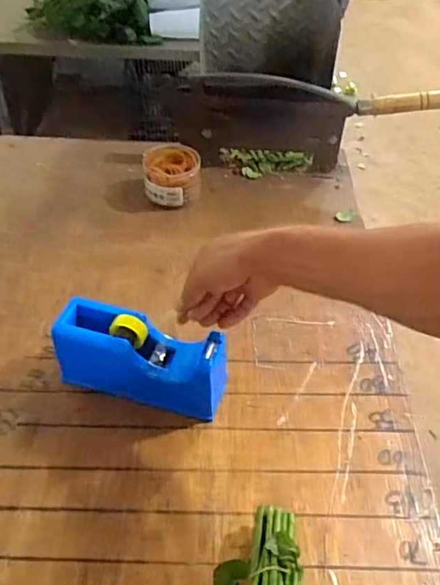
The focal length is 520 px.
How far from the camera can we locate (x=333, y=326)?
2.386 ft

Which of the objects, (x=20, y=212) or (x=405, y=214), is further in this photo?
(x=405, y=214)

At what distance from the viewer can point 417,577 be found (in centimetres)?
50.2

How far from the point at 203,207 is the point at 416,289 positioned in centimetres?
52.9

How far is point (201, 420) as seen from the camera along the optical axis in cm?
61.9

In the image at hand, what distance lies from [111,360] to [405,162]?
6.485 feet

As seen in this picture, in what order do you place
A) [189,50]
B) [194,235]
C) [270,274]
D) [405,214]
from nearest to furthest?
[270,274], [194,235], [189,50], [405,214]

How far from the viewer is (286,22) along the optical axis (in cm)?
108.5

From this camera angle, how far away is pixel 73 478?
0.568 m

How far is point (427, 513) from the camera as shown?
54.7 centimetres

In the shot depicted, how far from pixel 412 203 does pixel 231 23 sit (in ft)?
4.131

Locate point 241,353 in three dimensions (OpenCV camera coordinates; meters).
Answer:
(0.028, 0.080, 0.684)

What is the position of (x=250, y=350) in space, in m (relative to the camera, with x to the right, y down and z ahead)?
(0.040, 0.076, 0.687)

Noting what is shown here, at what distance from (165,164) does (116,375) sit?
0.420 meters

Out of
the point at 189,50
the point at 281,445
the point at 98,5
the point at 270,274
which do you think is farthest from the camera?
the point at 189,50

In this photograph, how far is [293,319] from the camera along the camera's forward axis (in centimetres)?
73.1

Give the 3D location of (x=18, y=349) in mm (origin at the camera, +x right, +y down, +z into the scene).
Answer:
(-257, 73, 680)

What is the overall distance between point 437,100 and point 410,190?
1.311 m

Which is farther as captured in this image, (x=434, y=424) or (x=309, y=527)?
(x=434, y=424)

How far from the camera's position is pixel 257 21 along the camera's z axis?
1.071 meters

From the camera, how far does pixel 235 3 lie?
1.039 metres

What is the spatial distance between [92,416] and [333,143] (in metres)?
0.639

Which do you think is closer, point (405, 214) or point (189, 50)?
point (189, 50)
